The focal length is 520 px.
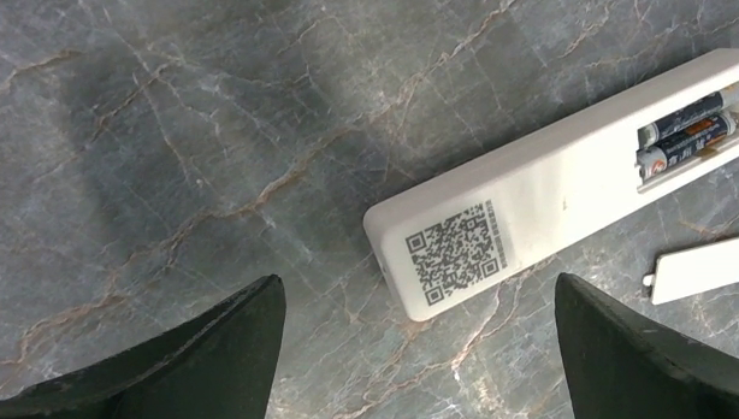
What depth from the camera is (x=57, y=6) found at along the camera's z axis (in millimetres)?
125

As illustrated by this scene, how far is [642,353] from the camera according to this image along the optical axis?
0.085 metres

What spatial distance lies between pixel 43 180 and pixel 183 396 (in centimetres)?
7.8

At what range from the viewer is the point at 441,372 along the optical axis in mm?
196

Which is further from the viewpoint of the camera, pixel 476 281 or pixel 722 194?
pixel 722 194

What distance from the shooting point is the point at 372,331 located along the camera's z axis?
0.591 ft

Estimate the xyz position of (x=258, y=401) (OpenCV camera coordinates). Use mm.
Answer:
(-26, 46, 126)

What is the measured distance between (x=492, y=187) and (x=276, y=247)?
2.63 inches

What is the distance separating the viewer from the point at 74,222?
14.2 centimetres

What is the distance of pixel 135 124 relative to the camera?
0.138 metres

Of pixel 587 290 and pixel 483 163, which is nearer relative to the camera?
pixel 587 290

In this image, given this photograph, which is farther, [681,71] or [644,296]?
[644,296]

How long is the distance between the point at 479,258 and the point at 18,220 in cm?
12.2

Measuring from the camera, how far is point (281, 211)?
15.6 centimetres

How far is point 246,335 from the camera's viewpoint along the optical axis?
0.390ft

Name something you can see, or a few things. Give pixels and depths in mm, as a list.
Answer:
- single white remote [533,190]: 154 mm
- QR code [459,248]: 153 mm

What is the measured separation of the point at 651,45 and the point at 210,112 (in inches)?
5.80

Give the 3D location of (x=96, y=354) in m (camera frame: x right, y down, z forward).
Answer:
(-0.077, 0.041, 0.155)
